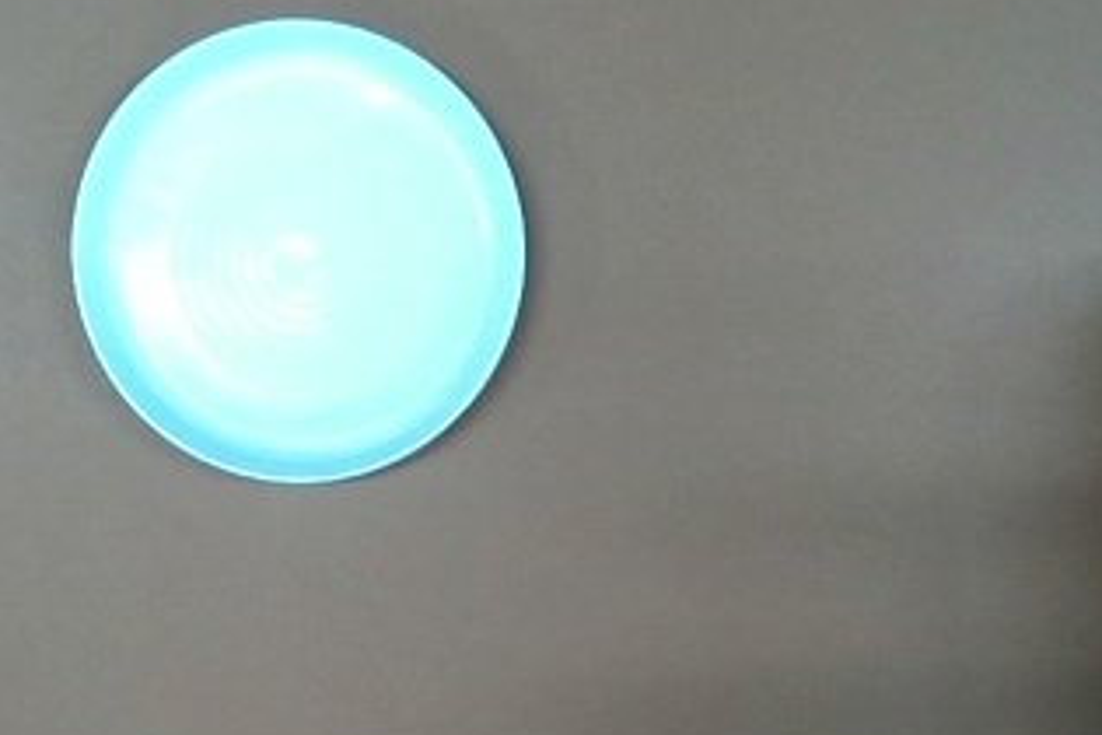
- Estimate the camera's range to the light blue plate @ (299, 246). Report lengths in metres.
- 0.566 metres.
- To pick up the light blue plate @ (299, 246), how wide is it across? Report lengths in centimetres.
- 18.6 centimetres.
